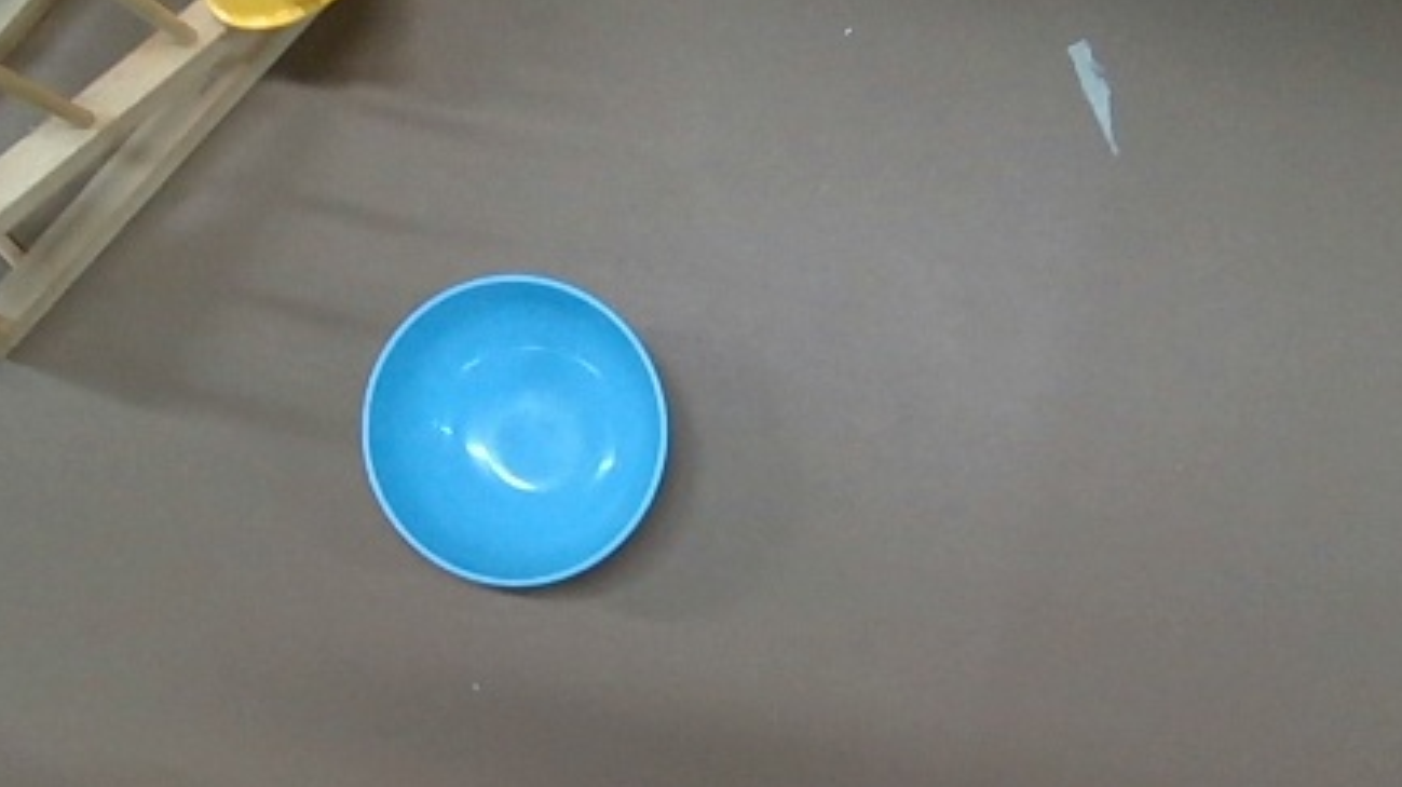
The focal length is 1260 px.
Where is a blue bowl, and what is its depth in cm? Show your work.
Location: (516, 416)
Edge pixels: (513, 276), (513, 584)
Apparent size = 584 - 276 = 308 px
True size ≈ 13.6 cm
Distance = focal length * true size / apparent size = 1260 * 13.6 / 308 = 55.6 cm
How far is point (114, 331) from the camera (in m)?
0.61
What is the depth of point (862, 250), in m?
0.58
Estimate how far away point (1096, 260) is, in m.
0.57
